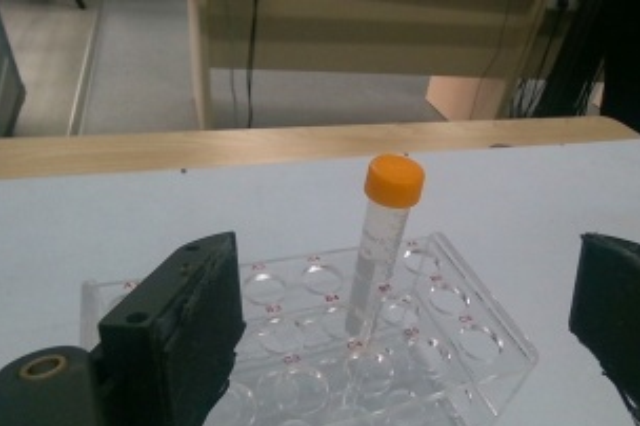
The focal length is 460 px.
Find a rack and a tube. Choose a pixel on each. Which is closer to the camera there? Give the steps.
Rack: pixel (356, 389), depth ≈ 15.6 cm
Tube: pixel (384, 239), depth ≈ 17.9 cm
Comparison: 15.6 < 17.9
Closer to the camera: rack
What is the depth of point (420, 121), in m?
2.187
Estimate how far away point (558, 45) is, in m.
1.717
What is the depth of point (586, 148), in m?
0.513
